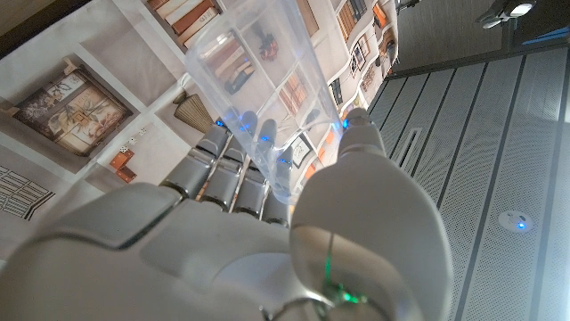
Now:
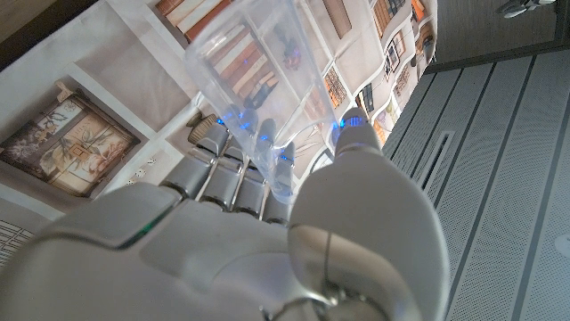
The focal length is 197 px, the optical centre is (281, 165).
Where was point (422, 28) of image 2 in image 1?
[385, 34]
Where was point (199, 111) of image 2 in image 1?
[184, 91]
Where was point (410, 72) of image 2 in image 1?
[375, 71]
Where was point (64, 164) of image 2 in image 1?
[68, 127]
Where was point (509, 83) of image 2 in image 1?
[467, 85]
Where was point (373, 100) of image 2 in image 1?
[341, 93]
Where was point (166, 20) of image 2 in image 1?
[156, 14]
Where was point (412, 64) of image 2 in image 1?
[377, 64]
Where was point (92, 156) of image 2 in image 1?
[91, 122]
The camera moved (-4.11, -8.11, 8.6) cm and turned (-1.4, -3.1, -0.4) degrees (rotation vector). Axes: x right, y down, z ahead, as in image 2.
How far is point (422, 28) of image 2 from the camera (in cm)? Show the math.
In image 1: (385, 34)
Lens distortion: small, but non-square pixels can throw off triangulation
Depth ≈ 91.3 cm
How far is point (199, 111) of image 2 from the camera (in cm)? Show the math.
In image 1: (184, 91)
Lens distortion: small, but non-square pixels can throw off triangulation
Depth ≈ 42.4 cm
